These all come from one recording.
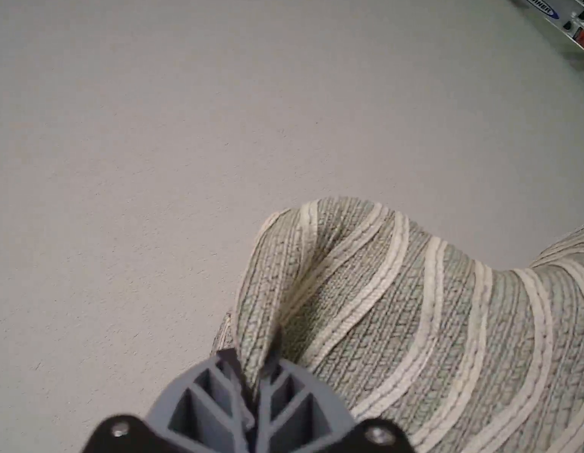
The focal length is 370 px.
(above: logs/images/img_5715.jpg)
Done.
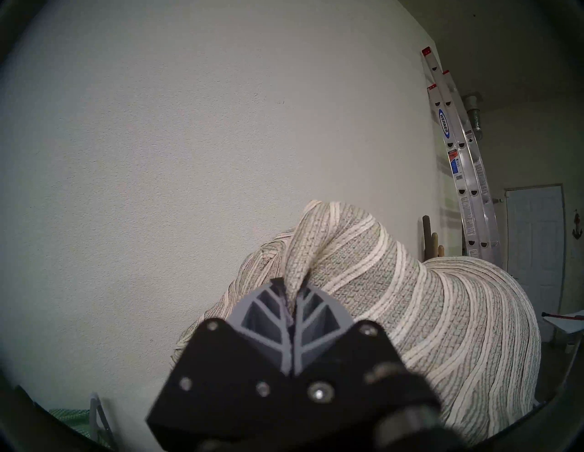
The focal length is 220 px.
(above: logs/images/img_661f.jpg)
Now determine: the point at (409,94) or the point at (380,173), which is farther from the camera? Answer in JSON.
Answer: {"value": "point at (409,94)"}
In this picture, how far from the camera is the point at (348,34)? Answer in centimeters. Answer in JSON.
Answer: {"value_cm": 88.5}
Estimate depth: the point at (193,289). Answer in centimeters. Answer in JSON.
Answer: {"value_cm": 48.8}
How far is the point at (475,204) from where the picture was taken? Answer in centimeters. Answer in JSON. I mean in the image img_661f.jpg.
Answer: {"value_cm": 116.0}
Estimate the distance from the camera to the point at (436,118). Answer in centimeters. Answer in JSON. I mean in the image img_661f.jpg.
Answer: {"value_cm": 135.3}
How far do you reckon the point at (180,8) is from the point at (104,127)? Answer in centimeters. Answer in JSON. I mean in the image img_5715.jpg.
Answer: {"value_cm": 38.5}
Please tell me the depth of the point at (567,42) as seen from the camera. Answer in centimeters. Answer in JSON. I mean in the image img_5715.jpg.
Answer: {"value_cm": 135.4}
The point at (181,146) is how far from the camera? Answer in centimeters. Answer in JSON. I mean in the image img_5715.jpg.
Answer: {"value_cm": 61.5}
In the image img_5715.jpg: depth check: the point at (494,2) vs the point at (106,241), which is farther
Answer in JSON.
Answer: {"value": "point at (494,2)"}
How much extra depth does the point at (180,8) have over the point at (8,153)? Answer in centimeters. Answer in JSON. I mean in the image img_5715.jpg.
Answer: {"value_cm": 27.2}
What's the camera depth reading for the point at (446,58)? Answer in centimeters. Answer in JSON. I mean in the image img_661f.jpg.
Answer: {"value_cm": 188.4}
